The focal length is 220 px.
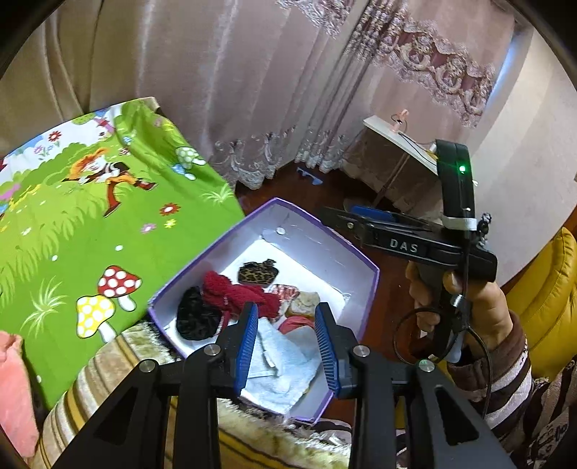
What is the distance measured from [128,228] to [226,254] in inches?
6.72

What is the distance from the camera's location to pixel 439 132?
116.6 cm

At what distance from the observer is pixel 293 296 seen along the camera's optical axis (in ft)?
1.26

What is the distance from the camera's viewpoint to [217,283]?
0.32 m

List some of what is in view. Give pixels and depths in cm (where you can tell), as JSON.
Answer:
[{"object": "yellow cushion", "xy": [548, 299]}, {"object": "white side table", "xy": [400, 138], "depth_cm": 111.4}, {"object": "purple box", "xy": [364, 284], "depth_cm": 40.6}, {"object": "green cartoon bedsheet", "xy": [90, 224]}, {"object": "striped blanket", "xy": [119, 360], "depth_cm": 14.4}, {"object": "towel", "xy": [285, 364], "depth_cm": 28.9}]

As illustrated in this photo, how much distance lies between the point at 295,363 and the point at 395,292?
1.19m

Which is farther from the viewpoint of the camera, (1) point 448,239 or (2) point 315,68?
(2) point 315,68

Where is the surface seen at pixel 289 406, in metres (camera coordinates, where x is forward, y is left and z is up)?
(0.269, -0.007, -0.230)

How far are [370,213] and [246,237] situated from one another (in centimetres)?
23.4

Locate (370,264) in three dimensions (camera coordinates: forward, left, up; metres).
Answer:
(0.391, -0.159, -0.028)

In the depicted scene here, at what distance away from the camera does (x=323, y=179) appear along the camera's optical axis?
6.060 ft

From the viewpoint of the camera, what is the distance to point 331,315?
0.345ft

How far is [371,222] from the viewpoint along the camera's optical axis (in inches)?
6.61

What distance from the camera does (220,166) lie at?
3.062ft

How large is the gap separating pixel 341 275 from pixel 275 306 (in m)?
0.17

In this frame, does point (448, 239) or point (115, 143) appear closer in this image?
point (448, 239)

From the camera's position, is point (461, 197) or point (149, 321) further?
point (149, 321)

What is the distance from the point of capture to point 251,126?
0.87 meters
